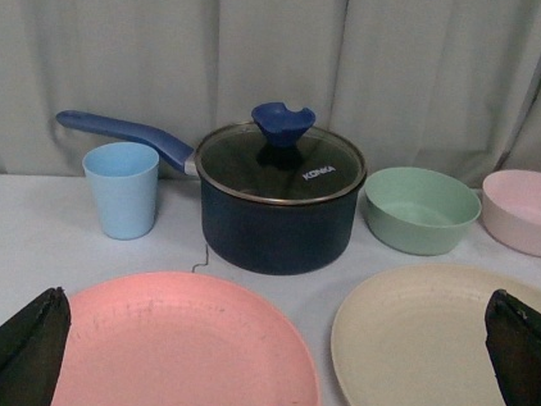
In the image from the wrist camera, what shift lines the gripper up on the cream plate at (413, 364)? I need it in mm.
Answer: right 144; down 253
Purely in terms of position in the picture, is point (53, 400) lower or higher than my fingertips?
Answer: lower
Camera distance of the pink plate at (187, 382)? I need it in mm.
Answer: 388
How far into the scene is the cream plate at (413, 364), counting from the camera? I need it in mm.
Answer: 401
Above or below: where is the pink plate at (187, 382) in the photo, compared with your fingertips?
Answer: below
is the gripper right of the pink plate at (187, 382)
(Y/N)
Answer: Y
